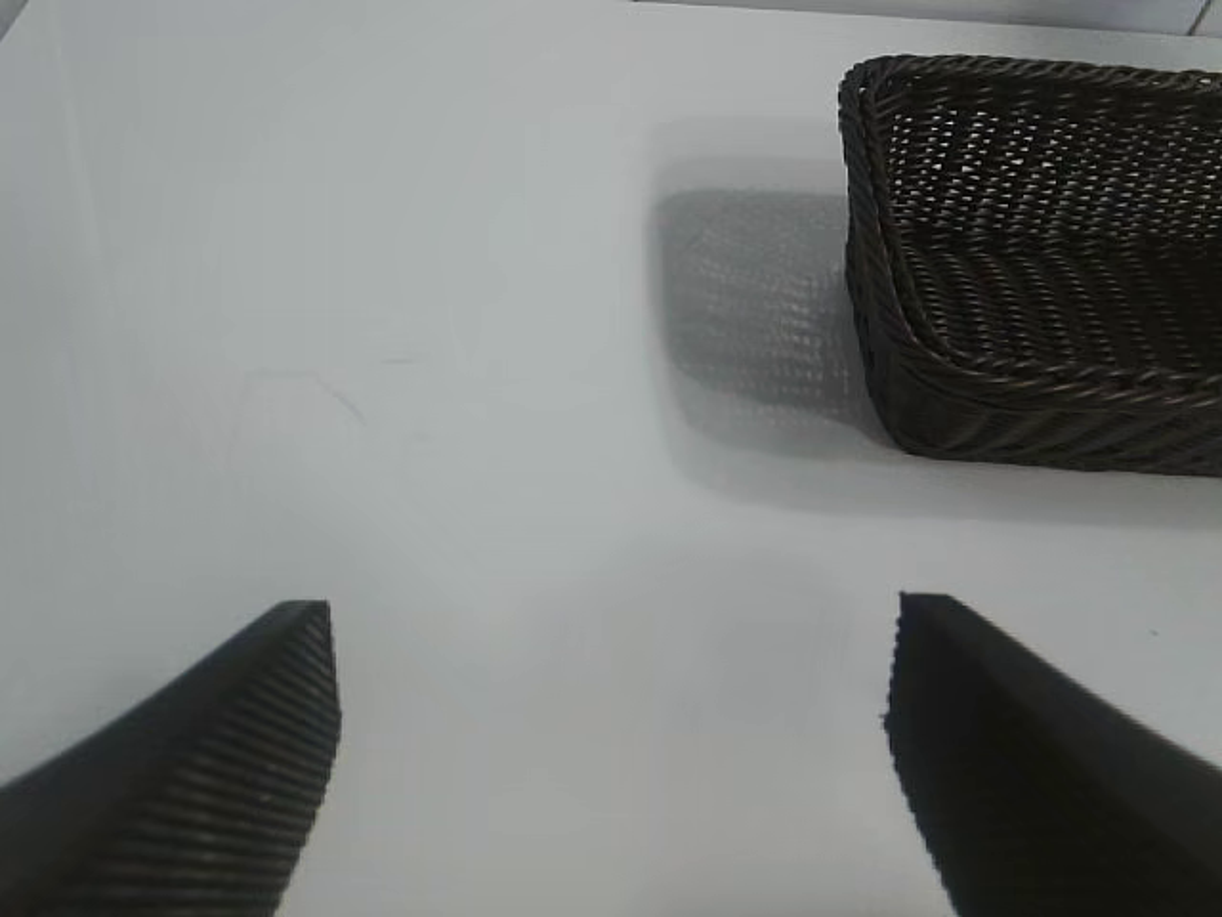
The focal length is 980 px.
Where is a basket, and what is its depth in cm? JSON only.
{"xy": [1033, 268], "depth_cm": 51.0}
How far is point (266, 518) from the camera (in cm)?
40.0
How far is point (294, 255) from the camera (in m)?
0.493
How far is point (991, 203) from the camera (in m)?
0.512
